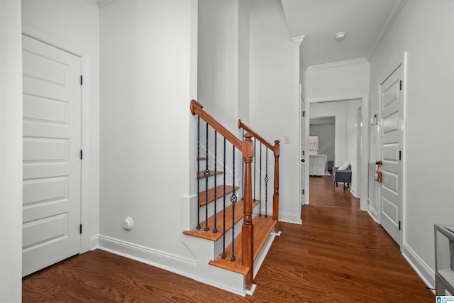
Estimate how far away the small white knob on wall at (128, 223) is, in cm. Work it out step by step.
Edge pixels: (128, 216), (128, 231)
Real span ~ 13.1 cm
Span in the image = 231 - 216 = 15 px
Focal length ~ 210 px
Depth = focal length * real span / span in the image = 210 * 13.1 / 15 = 183.4 cm
